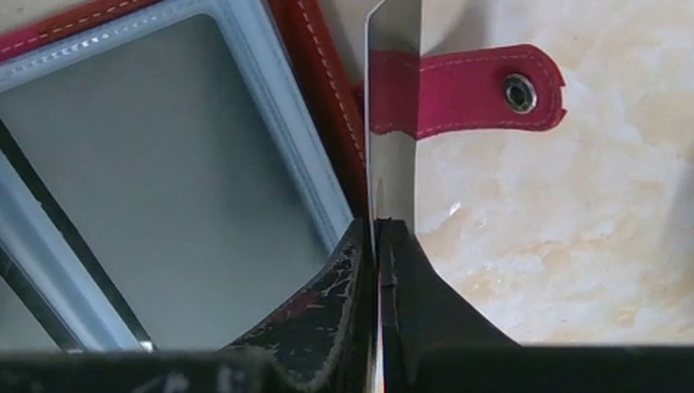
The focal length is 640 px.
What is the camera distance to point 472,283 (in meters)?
0.198

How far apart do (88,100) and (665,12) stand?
15.0 centimetres

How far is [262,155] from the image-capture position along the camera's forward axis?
6.05 inches

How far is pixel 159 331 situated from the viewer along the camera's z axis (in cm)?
17.3

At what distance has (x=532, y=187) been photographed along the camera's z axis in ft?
0.609

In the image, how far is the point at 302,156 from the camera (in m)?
0.155

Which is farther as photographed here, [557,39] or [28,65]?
[557,39]

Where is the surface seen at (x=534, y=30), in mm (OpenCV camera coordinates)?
(50, -44, 163)

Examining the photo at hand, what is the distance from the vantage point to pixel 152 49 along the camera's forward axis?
0.139 meters

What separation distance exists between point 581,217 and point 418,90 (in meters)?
0.071

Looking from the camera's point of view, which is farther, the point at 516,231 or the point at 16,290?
the point at 516,231

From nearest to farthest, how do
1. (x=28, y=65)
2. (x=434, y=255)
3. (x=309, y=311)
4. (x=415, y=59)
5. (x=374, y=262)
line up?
(x=309, y=311), (x=374, y=262), (x=28, y=65), (x=415, y=59), (x=434, y=255)

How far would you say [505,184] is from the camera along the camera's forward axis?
183 mm

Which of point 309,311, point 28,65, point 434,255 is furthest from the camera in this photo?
point 434,255

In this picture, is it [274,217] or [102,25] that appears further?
[274,217]

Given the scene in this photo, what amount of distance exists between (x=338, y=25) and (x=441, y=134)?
0.137 ft

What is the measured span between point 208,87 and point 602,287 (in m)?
0.144

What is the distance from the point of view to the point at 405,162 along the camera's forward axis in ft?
0.560

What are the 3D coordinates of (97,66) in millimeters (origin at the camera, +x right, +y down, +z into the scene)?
(-53, -28, 139)

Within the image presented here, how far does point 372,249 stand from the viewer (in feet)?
0.407

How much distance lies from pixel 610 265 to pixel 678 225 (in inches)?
1.04

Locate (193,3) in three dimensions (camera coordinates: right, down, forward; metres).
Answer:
(-0.033, -0.041, 0.136)

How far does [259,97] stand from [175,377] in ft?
0.385
